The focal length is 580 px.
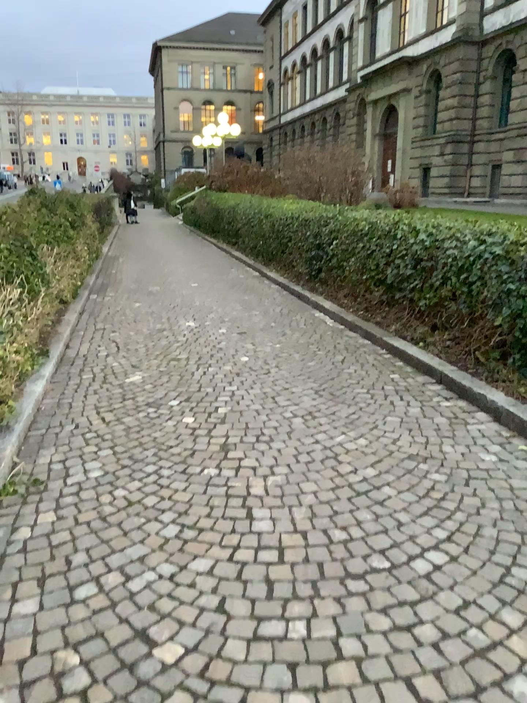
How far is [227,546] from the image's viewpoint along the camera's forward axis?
247 cm

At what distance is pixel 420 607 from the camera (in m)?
2.09

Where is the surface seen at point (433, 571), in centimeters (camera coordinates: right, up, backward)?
(67, -90, -229)

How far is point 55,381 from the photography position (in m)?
4.69

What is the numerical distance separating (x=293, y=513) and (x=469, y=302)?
111 inches

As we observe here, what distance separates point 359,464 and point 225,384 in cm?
158

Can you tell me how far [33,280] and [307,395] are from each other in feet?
8.45

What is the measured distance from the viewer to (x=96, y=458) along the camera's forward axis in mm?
3320

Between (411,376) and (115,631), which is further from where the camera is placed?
(411,376)

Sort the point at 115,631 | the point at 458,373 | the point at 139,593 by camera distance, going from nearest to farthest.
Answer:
the point at 115,631 < the point at 139,593 < the point at 458,373

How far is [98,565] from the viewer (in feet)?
7.69

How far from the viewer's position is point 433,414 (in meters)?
3.90

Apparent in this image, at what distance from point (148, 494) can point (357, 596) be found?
47.2 inches

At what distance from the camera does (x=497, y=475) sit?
307 centimetres

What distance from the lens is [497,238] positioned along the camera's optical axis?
4719 mm

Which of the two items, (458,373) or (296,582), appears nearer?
(296,582)

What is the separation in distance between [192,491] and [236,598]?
2.76ft

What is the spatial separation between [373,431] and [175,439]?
123 cm

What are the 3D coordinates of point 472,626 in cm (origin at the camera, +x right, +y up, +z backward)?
(72, -97, -200)

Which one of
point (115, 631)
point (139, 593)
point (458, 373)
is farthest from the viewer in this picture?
point (458, 373)

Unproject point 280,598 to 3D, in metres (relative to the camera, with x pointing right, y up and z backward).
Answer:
(0.07, -0.94, -2.14)

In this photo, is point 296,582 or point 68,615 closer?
point 68,615

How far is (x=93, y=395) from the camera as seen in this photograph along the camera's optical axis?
4.33 m
